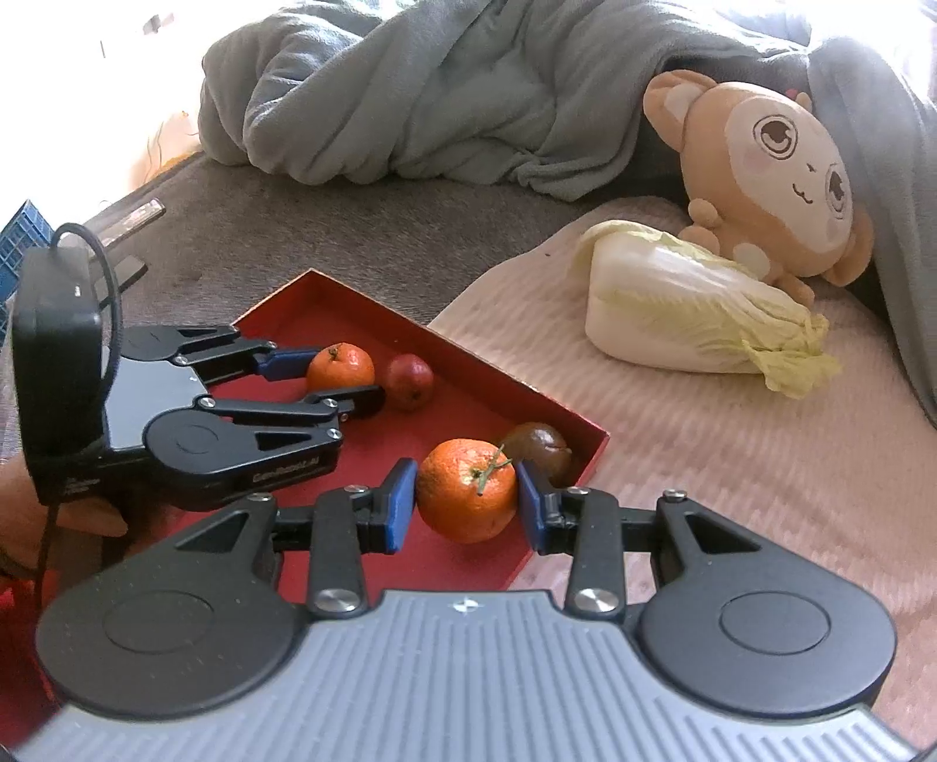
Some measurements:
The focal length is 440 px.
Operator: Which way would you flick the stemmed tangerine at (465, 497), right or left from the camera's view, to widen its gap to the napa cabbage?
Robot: left
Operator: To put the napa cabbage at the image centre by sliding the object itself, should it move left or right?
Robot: left
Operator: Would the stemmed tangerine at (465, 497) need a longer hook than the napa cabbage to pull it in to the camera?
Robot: no
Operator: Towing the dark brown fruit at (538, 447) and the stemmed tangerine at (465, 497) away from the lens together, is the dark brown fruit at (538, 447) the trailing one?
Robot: no
